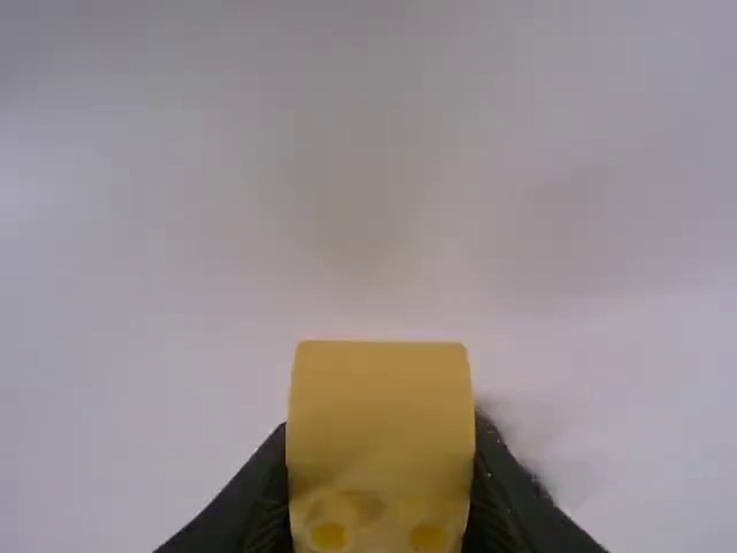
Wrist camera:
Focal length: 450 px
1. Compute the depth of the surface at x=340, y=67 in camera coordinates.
It's about 113 mm away.
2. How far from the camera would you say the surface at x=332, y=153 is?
Estimated at 124 mm.
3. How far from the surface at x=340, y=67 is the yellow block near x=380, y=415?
That's roughly 85 mm.
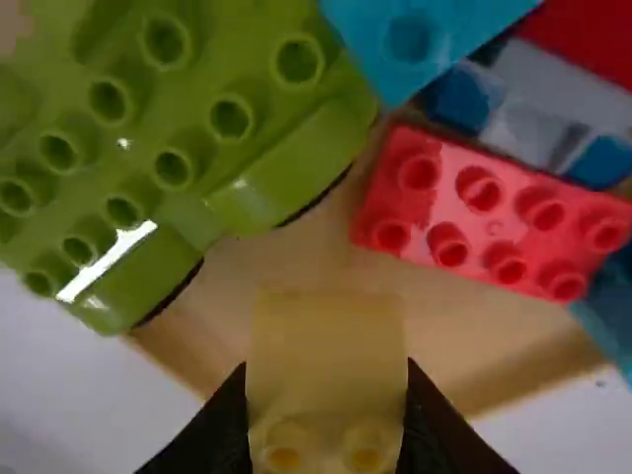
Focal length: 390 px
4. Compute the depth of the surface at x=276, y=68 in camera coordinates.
It's about 64 mm away.
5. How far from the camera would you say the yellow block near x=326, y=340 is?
Estimated at 76 mm.
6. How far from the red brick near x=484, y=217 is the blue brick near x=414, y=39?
That's roughly 49 mm.
